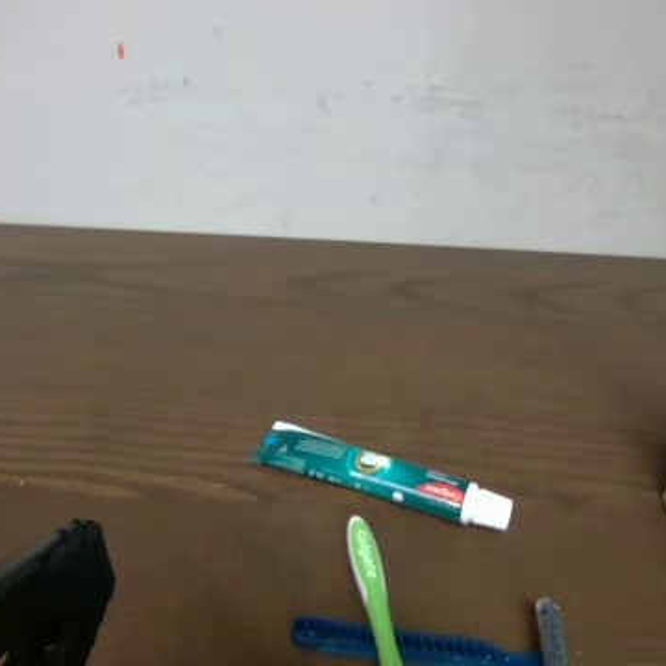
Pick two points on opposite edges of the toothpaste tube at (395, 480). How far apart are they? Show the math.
Real size ≈ 14.0 cm
Edges: (265, 440), (509, 515)
Size in pixels = sqrt((509 - 265)^2 + (515 - 440)^2) = 255 px
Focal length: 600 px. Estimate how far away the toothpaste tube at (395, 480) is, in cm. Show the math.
Distance from the camera = focal length * real size / size in pixels = 600 * 14.0 / 255 = 32.9 cm
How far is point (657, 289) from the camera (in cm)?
57.4
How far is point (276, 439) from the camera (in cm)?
34.5
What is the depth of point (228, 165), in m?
0.572
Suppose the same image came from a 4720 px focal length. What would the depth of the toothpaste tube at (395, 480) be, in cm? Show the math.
Distance from the camera = focal length * real size / size in pixels = 4720 * 14.0 / 255 = 259.1 cm
